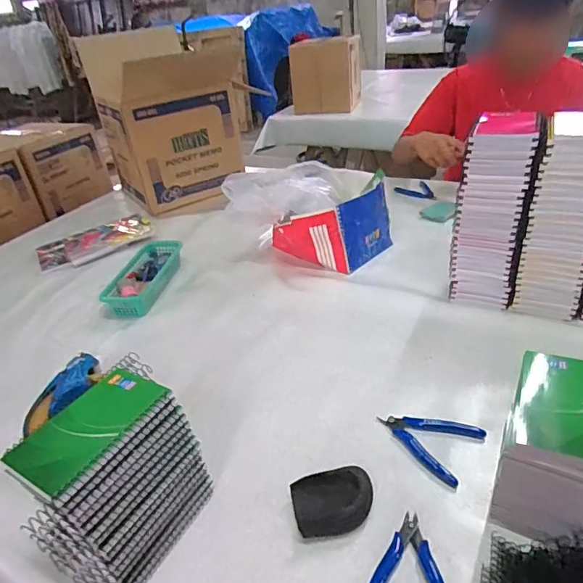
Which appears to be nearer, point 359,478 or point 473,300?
point 359,478

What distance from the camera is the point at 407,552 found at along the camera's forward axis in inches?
17.80

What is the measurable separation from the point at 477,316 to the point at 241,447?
422mm

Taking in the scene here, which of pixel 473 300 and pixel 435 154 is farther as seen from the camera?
pixel 435 154

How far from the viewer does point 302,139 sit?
2.00 meters

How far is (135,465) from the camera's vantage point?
1.387 ft

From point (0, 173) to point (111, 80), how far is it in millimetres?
368

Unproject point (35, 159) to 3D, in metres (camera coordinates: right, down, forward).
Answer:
(-0.679, -0.351, 1.236)

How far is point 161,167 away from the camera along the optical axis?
1.13 meters

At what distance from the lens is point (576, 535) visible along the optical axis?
40.3 centimetres

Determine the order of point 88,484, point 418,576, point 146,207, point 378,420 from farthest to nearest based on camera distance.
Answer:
point 146,207 → point 378,420 → point 418,576 → point 88,484

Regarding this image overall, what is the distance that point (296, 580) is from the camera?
1.437 feet

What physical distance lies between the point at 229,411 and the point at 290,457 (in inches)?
4.22

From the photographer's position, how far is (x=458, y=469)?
20.48 inches

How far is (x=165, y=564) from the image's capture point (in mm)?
463

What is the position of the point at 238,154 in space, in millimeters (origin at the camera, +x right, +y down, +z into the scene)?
(-138, -360, 1223)

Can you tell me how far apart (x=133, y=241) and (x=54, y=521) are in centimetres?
74.4

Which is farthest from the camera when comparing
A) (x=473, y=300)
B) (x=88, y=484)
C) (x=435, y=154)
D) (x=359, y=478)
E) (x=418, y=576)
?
(x=435, y=154)

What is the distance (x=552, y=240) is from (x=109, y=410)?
61.7cm

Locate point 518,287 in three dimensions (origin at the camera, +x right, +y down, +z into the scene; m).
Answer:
(0.352, -0.006, 0.722)

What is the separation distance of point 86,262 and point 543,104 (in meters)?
1.13

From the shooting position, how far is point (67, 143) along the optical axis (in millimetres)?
1295

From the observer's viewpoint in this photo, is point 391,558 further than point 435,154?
No
